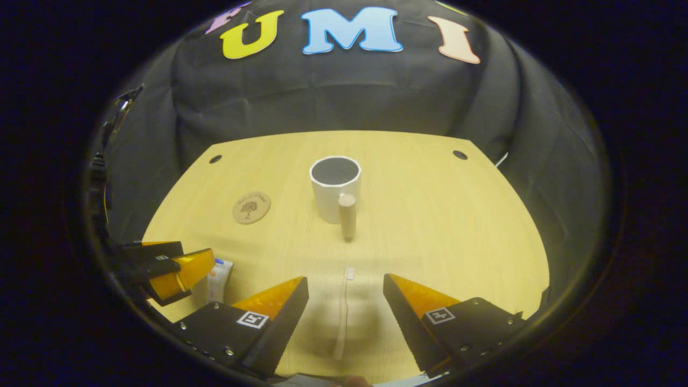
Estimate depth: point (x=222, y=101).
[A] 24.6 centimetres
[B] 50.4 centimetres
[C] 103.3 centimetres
B
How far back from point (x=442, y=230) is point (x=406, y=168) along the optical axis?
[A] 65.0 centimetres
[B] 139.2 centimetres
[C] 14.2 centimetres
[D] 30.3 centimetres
C
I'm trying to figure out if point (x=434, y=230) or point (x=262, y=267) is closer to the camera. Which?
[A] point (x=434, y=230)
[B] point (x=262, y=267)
B
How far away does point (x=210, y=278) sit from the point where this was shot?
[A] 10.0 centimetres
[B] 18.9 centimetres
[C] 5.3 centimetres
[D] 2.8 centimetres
B
